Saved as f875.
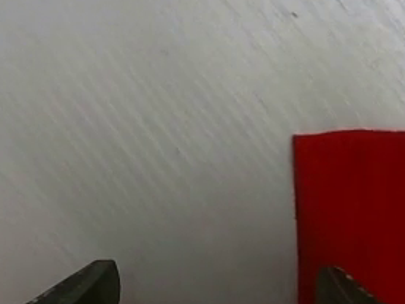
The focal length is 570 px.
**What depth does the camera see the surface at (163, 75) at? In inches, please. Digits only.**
6.4

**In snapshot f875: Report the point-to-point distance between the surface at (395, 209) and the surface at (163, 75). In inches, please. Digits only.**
2.9

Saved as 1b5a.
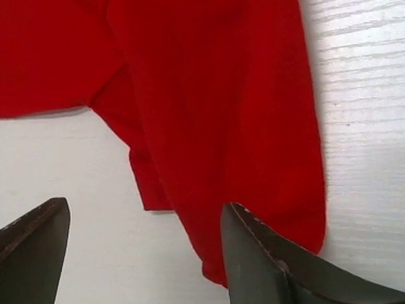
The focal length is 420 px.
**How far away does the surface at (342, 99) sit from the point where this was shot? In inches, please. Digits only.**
7.6

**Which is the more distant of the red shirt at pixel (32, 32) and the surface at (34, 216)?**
red shirt at pixel (32, 32)

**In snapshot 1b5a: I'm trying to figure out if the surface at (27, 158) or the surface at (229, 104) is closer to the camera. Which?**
surface at (229, 104)

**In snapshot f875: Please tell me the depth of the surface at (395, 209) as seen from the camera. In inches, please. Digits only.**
6.0

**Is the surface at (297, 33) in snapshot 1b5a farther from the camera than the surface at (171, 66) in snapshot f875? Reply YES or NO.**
YES

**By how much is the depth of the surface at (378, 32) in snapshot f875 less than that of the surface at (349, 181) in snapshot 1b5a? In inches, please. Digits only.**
1.6

